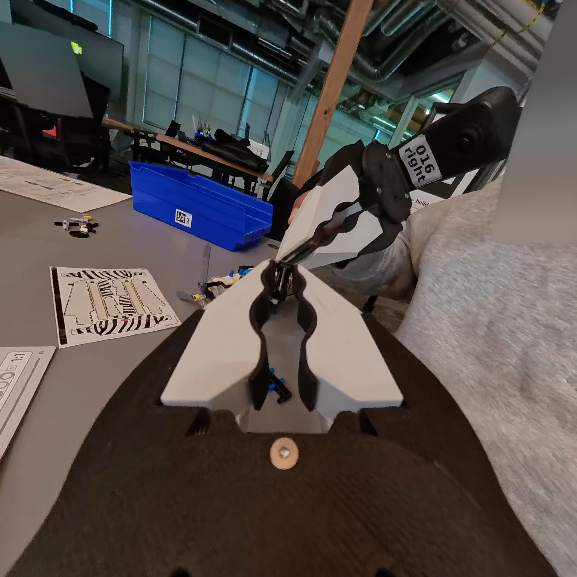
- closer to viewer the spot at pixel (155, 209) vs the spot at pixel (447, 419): the spot at pixel (447, 419)
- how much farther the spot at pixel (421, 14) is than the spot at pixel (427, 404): 229 cm
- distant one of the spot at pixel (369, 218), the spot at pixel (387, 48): the spot at pixel (387, 48)
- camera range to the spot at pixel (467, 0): 188 cm
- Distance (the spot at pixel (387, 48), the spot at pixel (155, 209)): 425 cm
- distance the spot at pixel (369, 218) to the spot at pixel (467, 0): 306 cm
